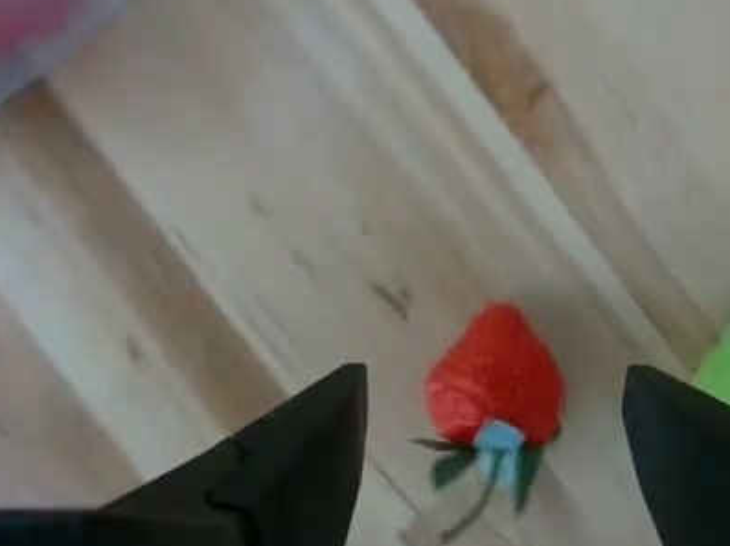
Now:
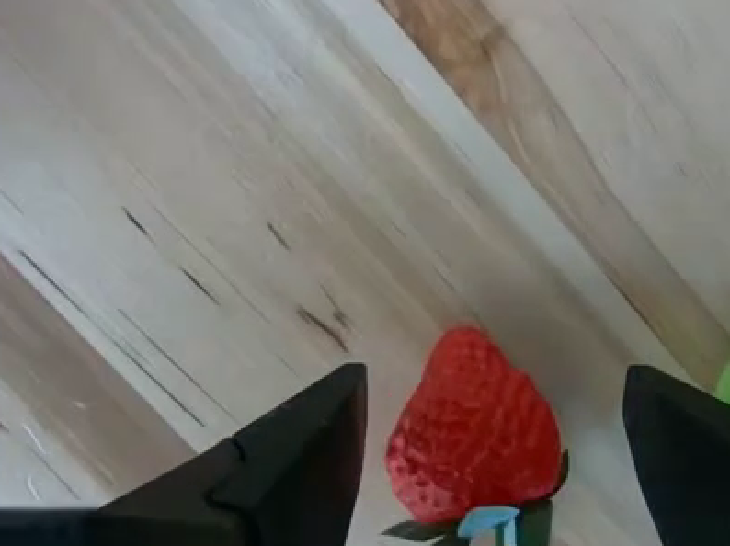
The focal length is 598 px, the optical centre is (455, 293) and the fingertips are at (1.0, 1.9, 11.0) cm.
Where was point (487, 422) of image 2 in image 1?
[509, 369]
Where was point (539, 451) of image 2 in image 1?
[545, 395]
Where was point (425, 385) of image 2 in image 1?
[465, 339]
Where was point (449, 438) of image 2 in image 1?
[477, 374]
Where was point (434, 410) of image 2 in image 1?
[469, 356]
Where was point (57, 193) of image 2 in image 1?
[207, 187]
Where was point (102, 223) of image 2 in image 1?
[235, 212]
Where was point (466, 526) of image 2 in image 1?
[479, 439]
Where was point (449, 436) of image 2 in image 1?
[478, 373]
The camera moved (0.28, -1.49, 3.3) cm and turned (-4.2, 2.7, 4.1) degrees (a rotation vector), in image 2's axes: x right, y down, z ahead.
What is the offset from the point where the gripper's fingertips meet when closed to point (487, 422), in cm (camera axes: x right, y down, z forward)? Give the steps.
Match in image 1: (509, 369)
Lens distortion: small
With the camera's turn undone = (509, 369) rotated by (4.2, -2.7, -4.1) degrees = (484, 322)
Parallax in y = 322 - 422 = -100 px
Pixels from centre = 322 - 293 = 29 px
Depth = (focal length * move down - pixels from centre * move ahead) / parallax = (598 * (-1.49) - 29 * 3.3) / (-100) = (-891.02 - 95.7) / (-100) = -986.72 / (-100) = 9.9 cm
Right of the camera = (x - centre x) * depth / focal length = (487 - 455) * 9.9 / 598 = 0.5 cm
Down from the camera = (y - centre y) * depth / focal length = (422 - 293) * 9.9 / 598 = 2.1 cm
Offset = (right, down, depth) - fingertips = (0.5, 2.1, 9.9) - (1.0, 1.9, 11.0) = (-0.5, 0.2, -1.1) cm
Between the fingers? yes
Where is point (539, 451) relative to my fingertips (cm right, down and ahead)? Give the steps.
Match in image 1: (545, 395)
Lens distortion: small
With the camera's turn undone = (545, 395) rotated by (4.2, -2.7, -4.1) degrees = (521, 344)
Parallax in y = 344 - 451 = -107 px
Pixels from centre = 344 - 293 = 51 px
Depth = (focal length * move down - pixels from centre * move ahead) / parallax = (598 * (-1.49) - 51 * 3.3) / (-107) = (-891.02 - 168.3) / (-107) = -1059.32 / (-107) = 9.9 cm
Right of the camera = (x - centre x) * depth / focal length = (539 - 455) * 9.9 / 598 = 1.4 cm
Down from the camera = (y - centre y) * depth / focal length = (451 - 293) * 9.9 / 598 = 2.6 cm
Offset = (right, down, depth) - fingertips = (1.4, 2.6, 9.9) - (1.0, 1.9, 11.0) = (0.4, 0.7, -1.1) cm
Between the fingers? yes
